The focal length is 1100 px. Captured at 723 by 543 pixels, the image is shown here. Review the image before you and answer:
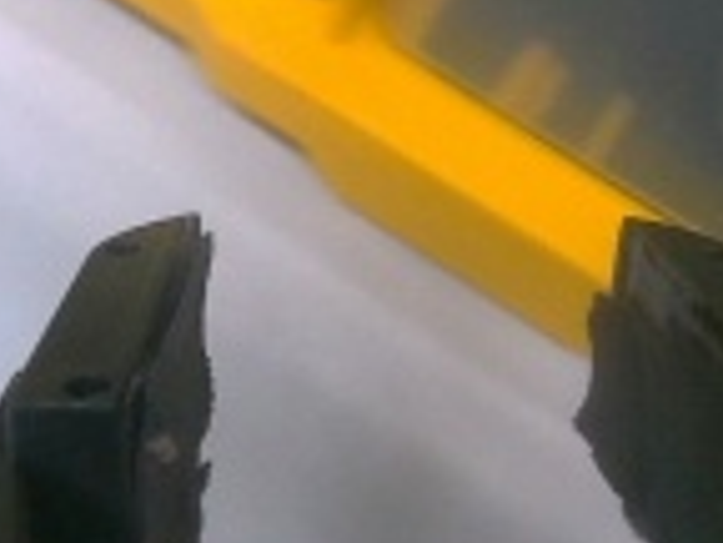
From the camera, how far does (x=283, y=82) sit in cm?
16.5

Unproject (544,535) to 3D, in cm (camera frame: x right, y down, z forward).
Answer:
(2.8, 4.0, 16.9)

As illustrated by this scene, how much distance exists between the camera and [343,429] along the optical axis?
0.168m

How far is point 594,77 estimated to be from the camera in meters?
0.150

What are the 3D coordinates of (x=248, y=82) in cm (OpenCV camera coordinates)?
(-1.8, -3.0, 17.1)

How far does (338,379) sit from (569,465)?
0.039 metres

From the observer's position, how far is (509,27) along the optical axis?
0.497 ft

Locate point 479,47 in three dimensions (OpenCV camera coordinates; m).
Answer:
(0.017, -0.032, 0.158)

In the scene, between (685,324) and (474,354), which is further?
(474,354)

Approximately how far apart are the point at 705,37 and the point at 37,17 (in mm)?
113

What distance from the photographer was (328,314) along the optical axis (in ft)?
0.577

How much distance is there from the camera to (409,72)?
0.547 ft

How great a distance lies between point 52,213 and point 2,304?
0.68 inches

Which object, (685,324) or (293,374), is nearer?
(685,324)

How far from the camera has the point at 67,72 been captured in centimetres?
18.4

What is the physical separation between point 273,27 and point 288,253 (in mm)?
37

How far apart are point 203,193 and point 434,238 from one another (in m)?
0.039

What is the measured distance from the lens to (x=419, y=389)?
0.570 ft

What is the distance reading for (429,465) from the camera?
0.555ft

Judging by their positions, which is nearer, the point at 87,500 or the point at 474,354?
the point at 87,500
